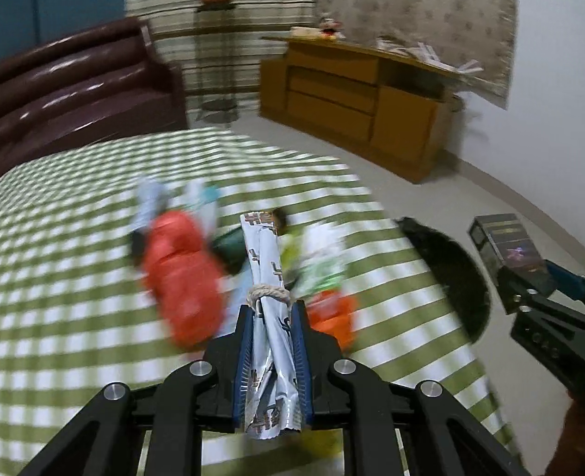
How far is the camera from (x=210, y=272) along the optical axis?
0.169 meters

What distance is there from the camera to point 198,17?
1.517 m

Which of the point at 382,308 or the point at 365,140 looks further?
the point at 365,140

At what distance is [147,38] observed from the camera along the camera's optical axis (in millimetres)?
1552

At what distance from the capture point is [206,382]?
6.8cm

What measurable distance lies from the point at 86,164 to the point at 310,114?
159.7 centimetres

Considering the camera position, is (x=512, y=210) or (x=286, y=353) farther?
(x=512, y=210)

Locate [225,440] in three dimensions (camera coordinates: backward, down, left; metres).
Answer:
(-0.119, 0.107, 0.033)

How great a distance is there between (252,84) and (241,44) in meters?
0.360

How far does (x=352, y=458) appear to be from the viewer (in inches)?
1.84

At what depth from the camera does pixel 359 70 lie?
130.0 centimetres

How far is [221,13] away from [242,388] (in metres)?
2.198

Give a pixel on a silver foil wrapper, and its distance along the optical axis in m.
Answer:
(267, 303), 0.110 m

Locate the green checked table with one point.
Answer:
(13, 284)

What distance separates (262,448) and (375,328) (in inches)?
4.07

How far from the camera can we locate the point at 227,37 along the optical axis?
1713 mm

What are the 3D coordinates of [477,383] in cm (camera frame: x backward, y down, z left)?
(-14.2, 9.6, -12.7)

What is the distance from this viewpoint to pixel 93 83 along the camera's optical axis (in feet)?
4.635

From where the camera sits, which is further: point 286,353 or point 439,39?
point 439,39
